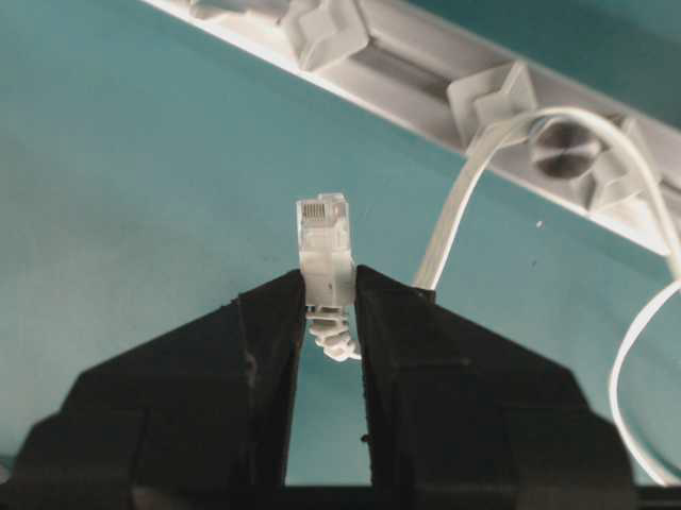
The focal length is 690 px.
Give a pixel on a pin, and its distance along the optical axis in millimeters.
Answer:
[492,101], 176 millimeters

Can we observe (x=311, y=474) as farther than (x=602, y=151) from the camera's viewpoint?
Yes

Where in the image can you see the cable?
(458,213)

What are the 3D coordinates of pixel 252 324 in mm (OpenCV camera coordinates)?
(-13, 9, 105)

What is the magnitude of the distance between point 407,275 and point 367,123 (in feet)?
0.17

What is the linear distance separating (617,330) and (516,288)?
0.03 metres

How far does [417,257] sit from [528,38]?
7.5cm

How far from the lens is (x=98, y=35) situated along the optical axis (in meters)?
0.24

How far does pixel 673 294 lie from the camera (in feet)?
0.69

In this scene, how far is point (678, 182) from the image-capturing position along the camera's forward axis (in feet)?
0.60

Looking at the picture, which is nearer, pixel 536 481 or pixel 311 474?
pixel 536 481

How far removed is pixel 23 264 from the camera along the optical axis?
274 mm

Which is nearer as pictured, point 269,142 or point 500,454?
point 500,454

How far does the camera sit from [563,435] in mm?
74

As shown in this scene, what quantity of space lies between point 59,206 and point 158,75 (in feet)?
0.22

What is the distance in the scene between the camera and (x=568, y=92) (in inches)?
7.00

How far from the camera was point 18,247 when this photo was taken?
27.3 centimetres

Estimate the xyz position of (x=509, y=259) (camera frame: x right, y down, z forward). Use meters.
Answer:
(0.055, -0.002, 0.222)

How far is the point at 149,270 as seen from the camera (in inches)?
10.22
